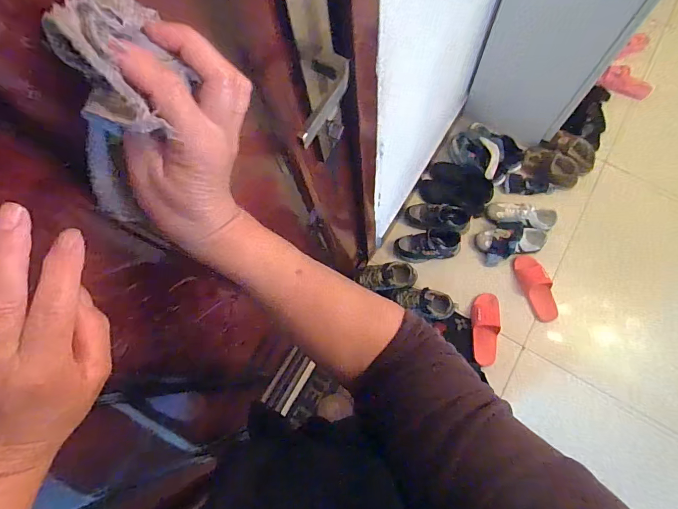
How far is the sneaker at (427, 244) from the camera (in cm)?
129.5
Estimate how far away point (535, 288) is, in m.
1.28
